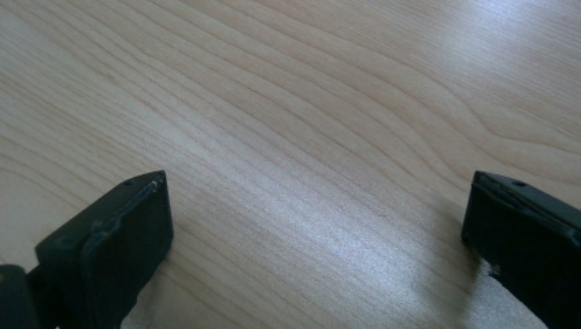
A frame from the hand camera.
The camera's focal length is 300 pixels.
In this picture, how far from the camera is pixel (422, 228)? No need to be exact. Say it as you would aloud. Ninety-eight millimetres.
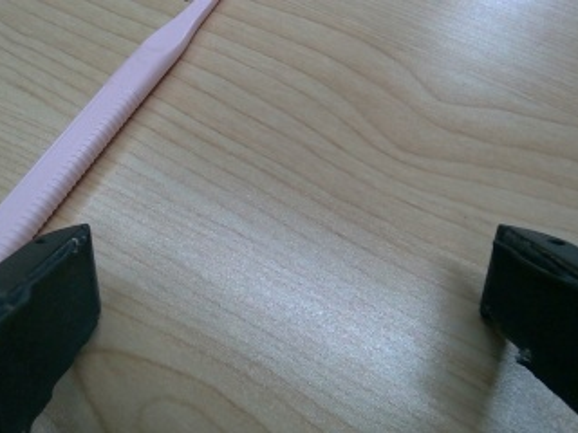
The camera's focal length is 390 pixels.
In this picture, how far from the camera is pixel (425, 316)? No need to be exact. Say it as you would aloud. One hundred millimetres.
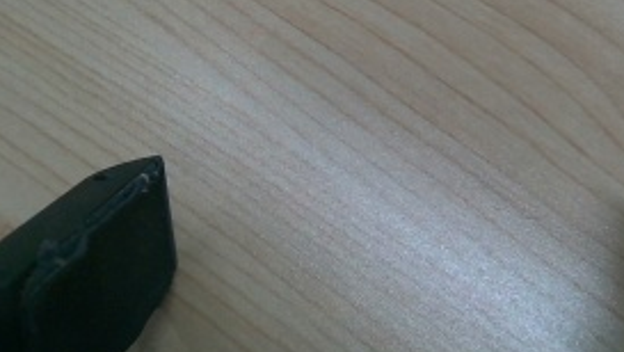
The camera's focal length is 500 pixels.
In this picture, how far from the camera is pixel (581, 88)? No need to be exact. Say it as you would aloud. One hundred seven millimetres.
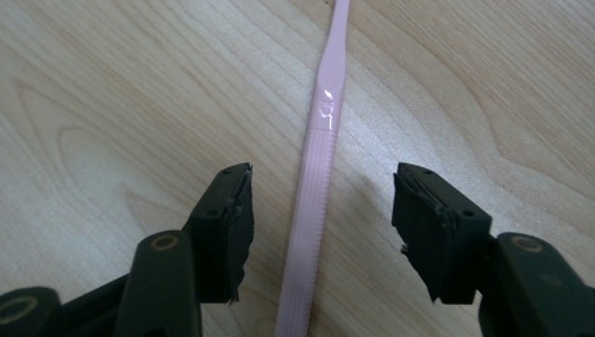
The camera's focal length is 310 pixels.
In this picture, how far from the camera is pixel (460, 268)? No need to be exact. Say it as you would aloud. Seventy millimetres.
